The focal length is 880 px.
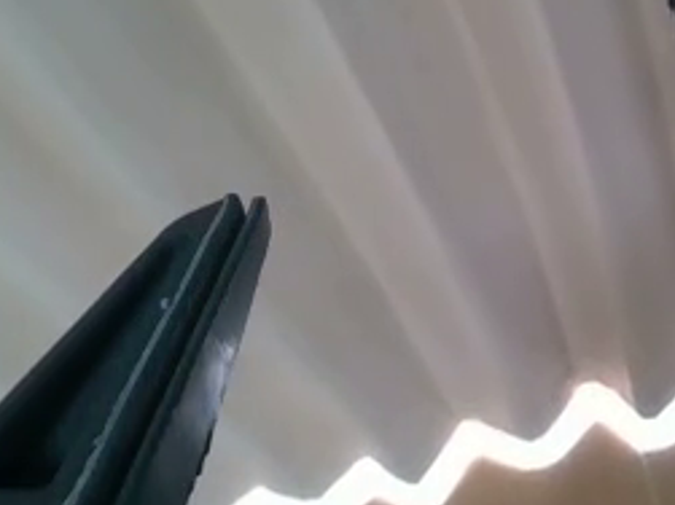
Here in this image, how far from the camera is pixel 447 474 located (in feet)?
4.23

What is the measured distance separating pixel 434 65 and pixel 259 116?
17.6cm

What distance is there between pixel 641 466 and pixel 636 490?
0.04 meters

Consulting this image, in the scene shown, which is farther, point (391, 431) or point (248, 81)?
point (391, 431)

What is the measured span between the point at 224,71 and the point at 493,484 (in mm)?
737

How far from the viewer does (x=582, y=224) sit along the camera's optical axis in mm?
934

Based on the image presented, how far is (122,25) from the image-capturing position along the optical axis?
0.79m

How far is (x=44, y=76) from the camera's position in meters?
0.81

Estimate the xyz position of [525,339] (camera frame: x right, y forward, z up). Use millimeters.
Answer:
(235, 1076, -110)

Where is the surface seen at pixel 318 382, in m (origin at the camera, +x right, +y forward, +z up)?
(-0.020, 1.119, -0.163)

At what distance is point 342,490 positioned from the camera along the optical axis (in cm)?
133.3

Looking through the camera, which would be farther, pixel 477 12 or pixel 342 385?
pixel 342 385

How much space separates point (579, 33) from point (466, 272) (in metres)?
0.30

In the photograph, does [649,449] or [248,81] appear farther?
[649,449]

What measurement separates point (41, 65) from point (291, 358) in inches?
17.43

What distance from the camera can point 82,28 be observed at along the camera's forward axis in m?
0.79

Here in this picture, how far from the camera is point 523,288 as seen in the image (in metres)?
1.02

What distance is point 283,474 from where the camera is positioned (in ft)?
4.27

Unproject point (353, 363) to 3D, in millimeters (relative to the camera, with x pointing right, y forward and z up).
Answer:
(23, 1110, -139)

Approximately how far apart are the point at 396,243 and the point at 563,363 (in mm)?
342

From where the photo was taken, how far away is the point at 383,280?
1.02m
